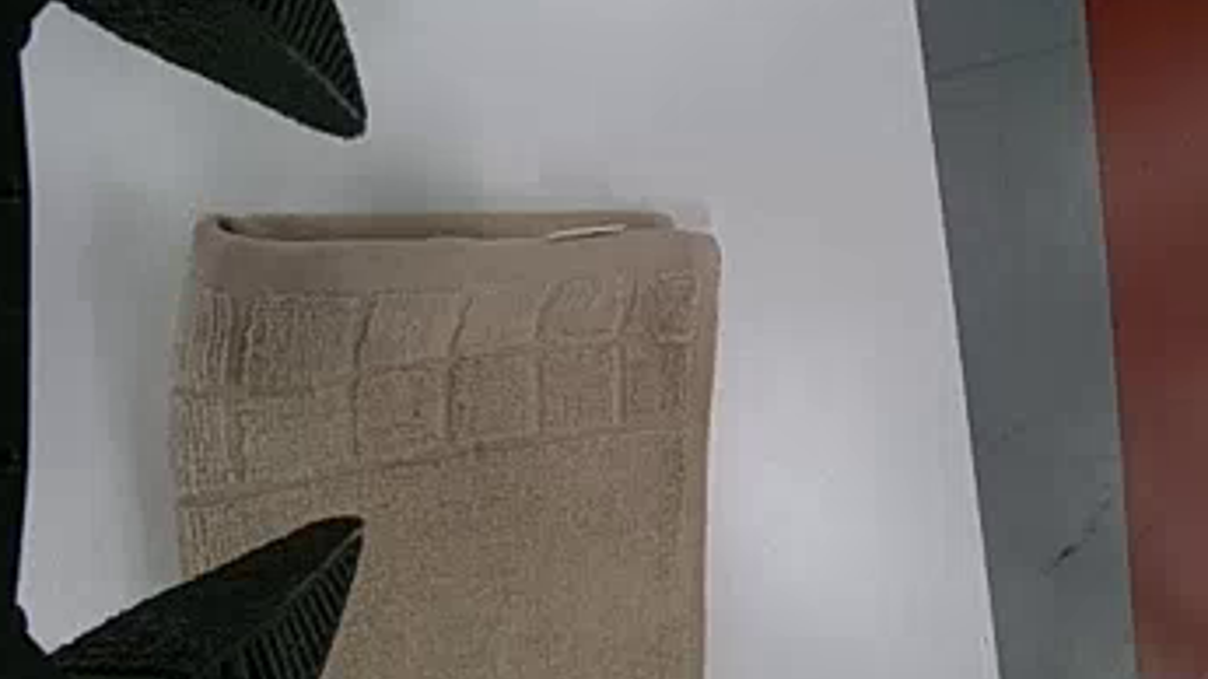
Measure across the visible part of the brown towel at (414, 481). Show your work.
True size ≈ 16.6 cm
Endpoints: (180, 481), (702, 481)
Size in the image = 702 - 180 = 522 px
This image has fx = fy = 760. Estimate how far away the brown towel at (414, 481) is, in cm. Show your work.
Distance = focal length · true size / size in the image = 760 · 16.6 / 522 = 24.2 cm
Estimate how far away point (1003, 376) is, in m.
1.72
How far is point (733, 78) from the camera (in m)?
0.29
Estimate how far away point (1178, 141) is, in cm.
205.2
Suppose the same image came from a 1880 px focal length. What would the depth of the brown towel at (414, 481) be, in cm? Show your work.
Distance = focal length · true size / size in the image = 1880 · 16.6 / 522 = 59.8 cm
